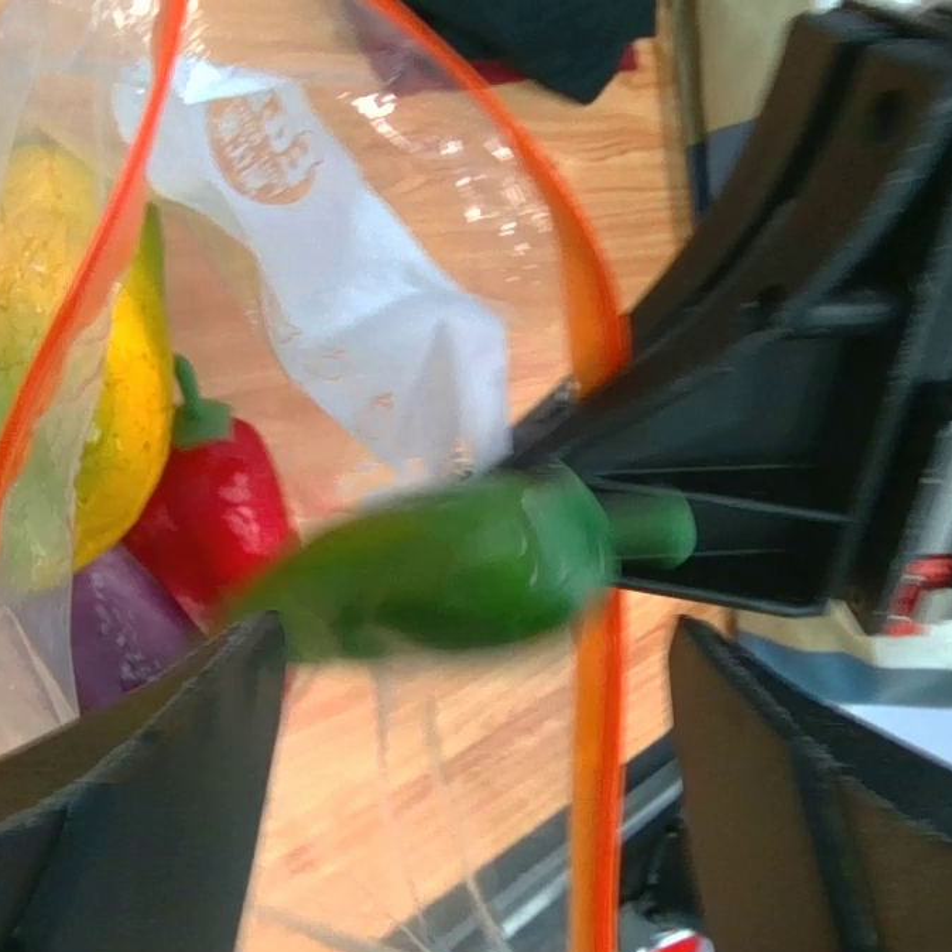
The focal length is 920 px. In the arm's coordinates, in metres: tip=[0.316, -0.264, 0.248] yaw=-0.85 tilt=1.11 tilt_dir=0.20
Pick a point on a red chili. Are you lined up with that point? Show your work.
Red chili: pixel (215, 527)
Where the gripper would land if lowered straight down: (477, 634)
Offset right in the image ≈ 0.035 m, after correcting for the viewing angle (in raw pixels, the point is left of the landing spot)
Offset up in the image ≈ 0.017 m
Image right, in the arm's axes = (cos(yaw), sin(yaw)) = (cos(-0.85), sin(-0.85)) = (0.660, -0.751)
Image up, in the arm's axes = (-sin(yaw), cos(yaw)) = (0.751, 0.660)
Move = offset right × image right + offset up × image up = 0.035 × (0.660, -0.751) + 0.017 × (0.751, 0.660) = (0.036, -0.015) m
Goal = tip + move = (0.316, -0.264) + (0.036, -0.015) = (0.352, -0.279) m
Distance to move = √(0.036² + (-0.015)²) = 0.039 m
Lined up (within 0.02 m)? 0.039 ≥ 0.02, so no
